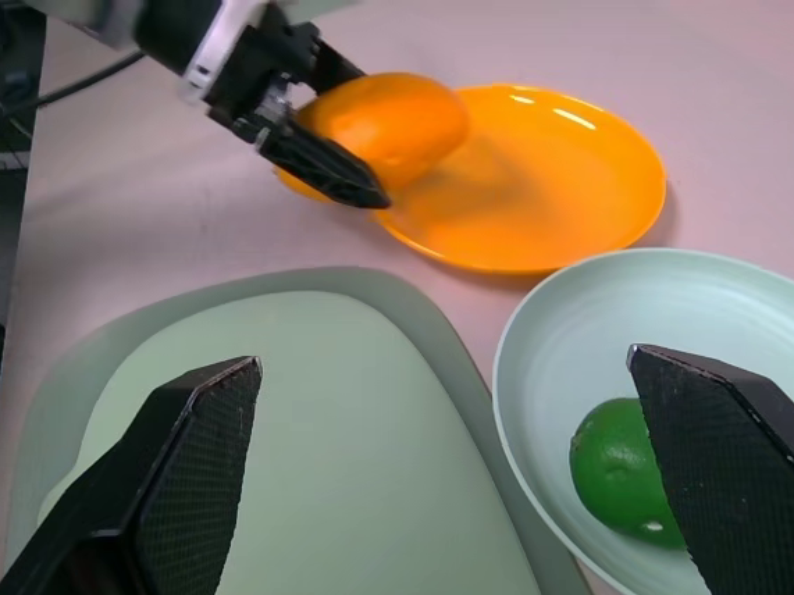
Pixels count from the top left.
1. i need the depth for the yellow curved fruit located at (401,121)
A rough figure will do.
Estimated at 28 cm.
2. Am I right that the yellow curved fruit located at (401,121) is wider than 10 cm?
No.
